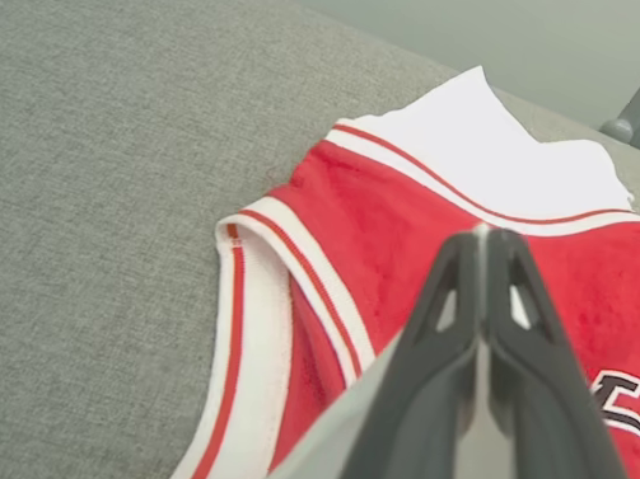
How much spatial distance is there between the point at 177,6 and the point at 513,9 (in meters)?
0.410

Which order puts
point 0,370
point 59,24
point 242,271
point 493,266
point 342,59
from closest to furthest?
point 493,266
point 0,370
point 242,271
point 59,24
point 342,59

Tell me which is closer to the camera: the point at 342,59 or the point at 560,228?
the point at 560,228

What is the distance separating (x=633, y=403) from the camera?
0.215m

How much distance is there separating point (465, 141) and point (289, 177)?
0.099m

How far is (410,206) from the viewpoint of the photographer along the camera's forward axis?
256 mm

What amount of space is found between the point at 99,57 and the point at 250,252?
0.122m

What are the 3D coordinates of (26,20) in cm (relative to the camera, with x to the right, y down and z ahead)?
(-12.5, -9.6, 29.7)

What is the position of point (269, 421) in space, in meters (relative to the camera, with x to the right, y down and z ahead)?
(-0.014, 0.055, 0.198)

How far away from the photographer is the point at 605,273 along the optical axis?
0.829 feet

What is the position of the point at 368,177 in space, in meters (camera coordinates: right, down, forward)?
(0.020, -0.026, 0.262)

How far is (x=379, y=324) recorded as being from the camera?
0.723 ft

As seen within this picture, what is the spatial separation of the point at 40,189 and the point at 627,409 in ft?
0.732

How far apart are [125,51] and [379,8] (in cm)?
42.0

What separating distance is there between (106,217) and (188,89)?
0.084 metres

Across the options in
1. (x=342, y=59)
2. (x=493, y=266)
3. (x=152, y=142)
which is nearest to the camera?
(x=493, y=266)

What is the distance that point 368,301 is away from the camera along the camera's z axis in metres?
0.226

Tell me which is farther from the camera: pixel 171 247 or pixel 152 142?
pixel 152 142

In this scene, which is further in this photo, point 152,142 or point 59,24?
point 59,24

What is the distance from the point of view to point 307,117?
30.0 centimetres

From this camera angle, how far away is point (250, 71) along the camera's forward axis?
31.3 cm

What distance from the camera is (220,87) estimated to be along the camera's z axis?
11.78 inches

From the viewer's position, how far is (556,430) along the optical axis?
0.064 metres
